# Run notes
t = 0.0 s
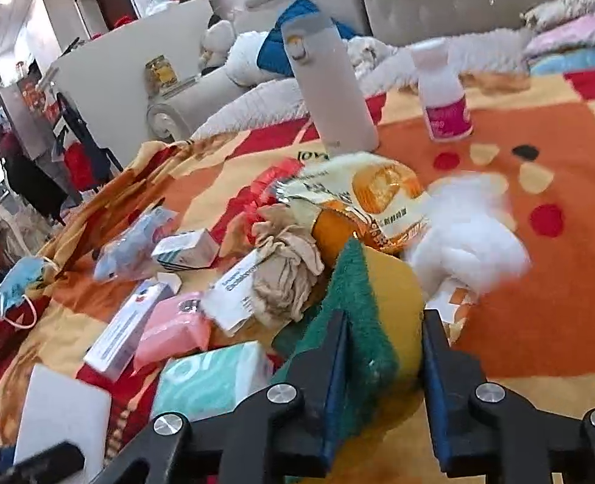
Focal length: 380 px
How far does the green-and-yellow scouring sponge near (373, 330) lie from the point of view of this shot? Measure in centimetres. 10.4cm
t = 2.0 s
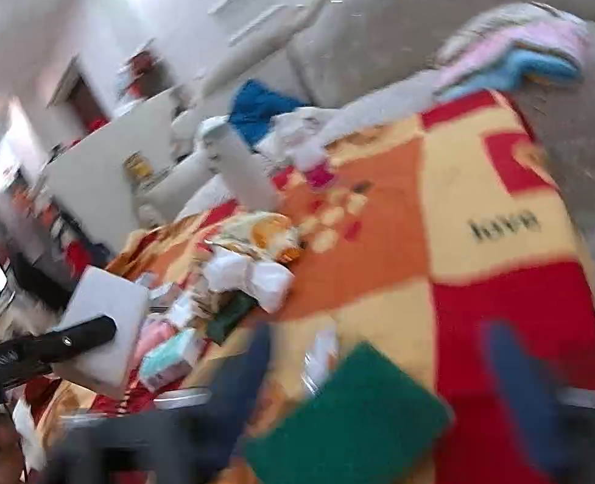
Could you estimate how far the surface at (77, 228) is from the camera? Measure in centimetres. 171.8cm
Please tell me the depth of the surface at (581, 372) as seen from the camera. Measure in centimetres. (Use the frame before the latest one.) 13.3cm
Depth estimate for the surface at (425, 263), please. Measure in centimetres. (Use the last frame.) 28.2cm
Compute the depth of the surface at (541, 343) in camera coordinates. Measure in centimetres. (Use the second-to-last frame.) 15.9cm
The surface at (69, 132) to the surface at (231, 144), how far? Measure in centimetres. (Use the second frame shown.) 380.1cm
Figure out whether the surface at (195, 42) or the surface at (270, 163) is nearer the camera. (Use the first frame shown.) The surface at (270, 163)
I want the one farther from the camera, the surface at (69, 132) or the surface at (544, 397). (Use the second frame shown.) The surface at (69, 132)
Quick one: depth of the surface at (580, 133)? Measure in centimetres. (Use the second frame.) 81.9cm
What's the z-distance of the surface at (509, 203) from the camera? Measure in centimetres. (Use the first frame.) 25.0cm
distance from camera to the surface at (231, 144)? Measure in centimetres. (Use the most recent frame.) 58.0cm
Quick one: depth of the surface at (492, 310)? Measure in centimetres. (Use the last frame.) 20.9cm
